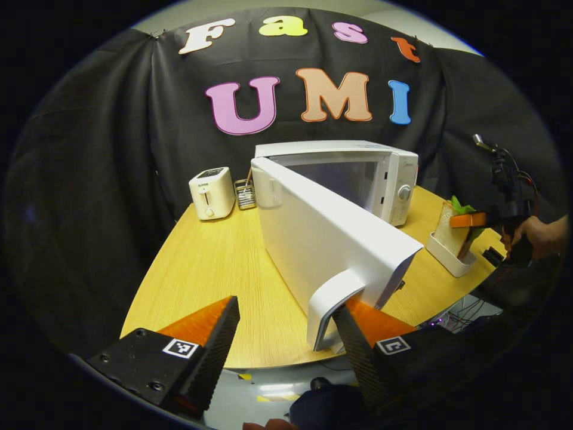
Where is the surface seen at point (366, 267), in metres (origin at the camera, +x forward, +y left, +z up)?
(0.111, -0.051, -0.038)

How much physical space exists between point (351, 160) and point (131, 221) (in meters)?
0.715

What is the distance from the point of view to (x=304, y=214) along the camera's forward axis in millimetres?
177

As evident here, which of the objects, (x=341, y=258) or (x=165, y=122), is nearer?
(x=341, y=258)

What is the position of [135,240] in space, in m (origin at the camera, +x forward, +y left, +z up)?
(0.517, 0.535, -0.099)

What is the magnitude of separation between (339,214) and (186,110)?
825 mm

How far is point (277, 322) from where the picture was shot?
10.21 inches

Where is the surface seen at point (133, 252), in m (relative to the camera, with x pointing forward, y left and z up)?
(0.493, 0.528, -0.143)

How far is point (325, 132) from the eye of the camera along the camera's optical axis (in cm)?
73.0

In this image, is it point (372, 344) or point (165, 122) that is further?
point (165, 122)

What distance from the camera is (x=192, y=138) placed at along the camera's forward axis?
0.676 metres

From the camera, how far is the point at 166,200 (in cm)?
75.7

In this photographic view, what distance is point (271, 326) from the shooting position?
0.253 metres

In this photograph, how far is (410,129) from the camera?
736 mm

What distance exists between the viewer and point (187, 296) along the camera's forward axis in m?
0.309

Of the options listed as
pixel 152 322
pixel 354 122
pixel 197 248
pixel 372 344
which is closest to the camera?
pixel 372 344

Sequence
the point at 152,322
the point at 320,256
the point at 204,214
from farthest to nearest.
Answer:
the point at 204,214
the point at 152,322
the point at 320,256

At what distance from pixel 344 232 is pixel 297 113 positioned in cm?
73.3

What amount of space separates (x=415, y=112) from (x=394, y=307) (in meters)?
1.030

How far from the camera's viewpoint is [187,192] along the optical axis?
2.516 feet

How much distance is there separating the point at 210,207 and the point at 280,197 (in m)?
0.425

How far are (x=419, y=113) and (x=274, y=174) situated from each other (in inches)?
39.76
